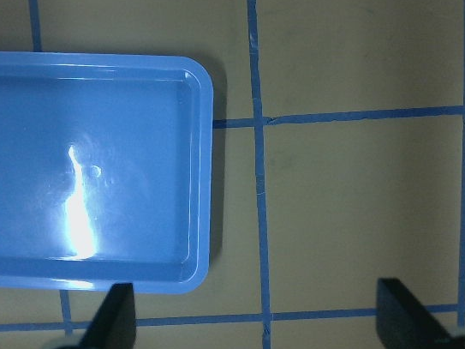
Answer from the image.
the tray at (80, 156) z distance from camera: 46.6 cm.
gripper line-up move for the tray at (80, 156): 18.1 cm left; 1.1 cm up.
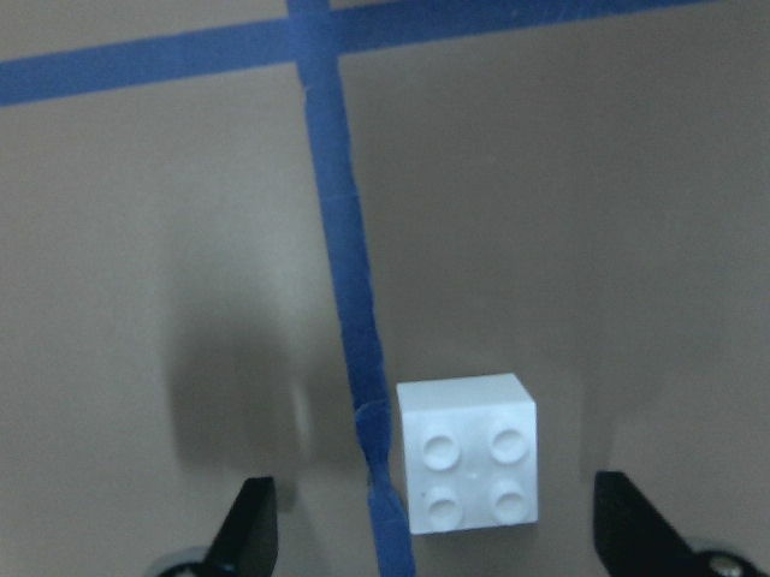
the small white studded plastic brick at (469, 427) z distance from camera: 13.8 cm.
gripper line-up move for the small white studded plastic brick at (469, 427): 0.8 cm right; 2.6 cm up.
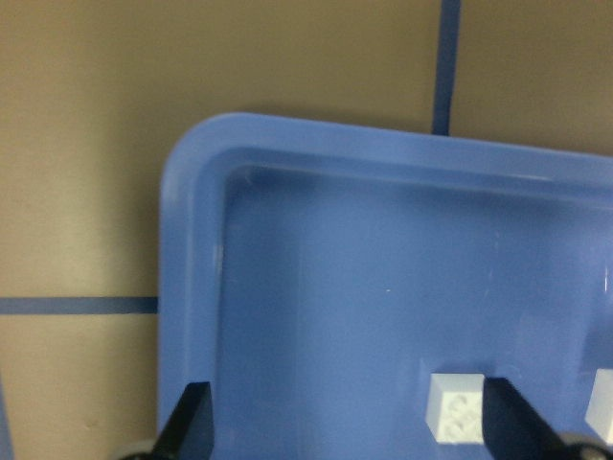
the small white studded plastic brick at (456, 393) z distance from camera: 28.1 cm.
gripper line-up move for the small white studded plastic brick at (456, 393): 8.0 cm right; 5.8 cm down.
